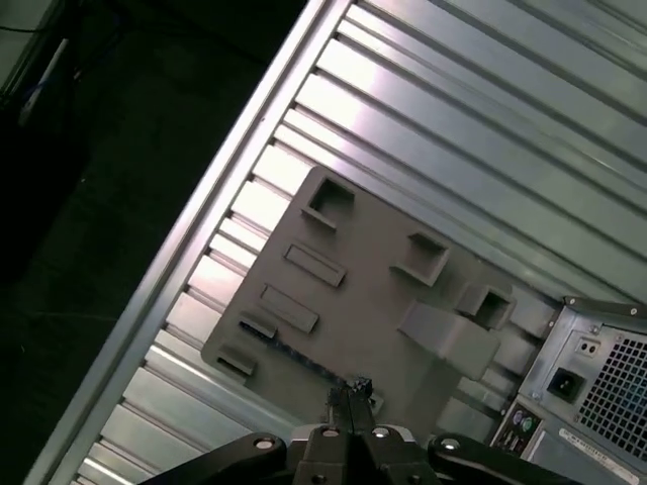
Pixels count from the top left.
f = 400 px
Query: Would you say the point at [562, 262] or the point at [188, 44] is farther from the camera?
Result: The point at [188, 44], by depth.
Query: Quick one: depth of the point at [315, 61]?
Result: Depth: 0.380 metres.
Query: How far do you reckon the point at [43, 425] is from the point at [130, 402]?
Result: approx 1.061 metres
